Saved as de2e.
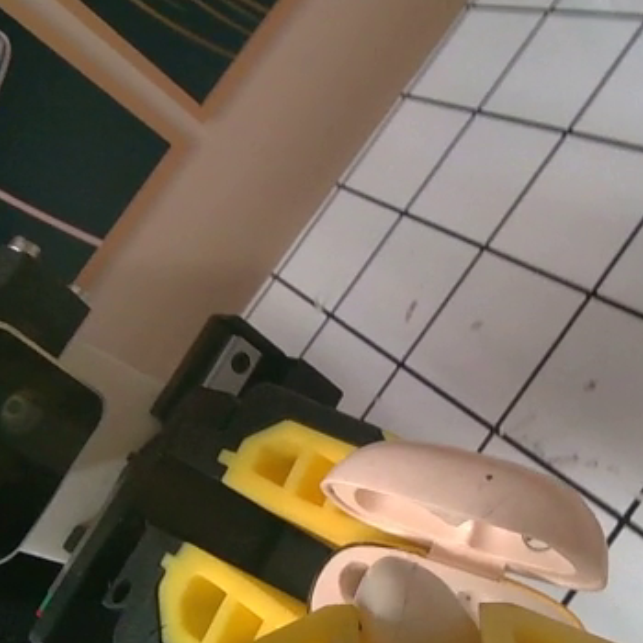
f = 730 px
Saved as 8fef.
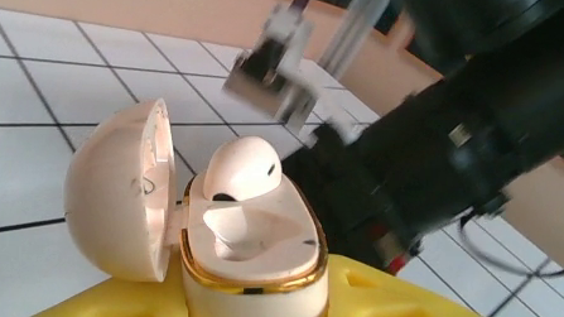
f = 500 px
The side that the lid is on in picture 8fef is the left.
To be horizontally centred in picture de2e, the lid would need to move left.
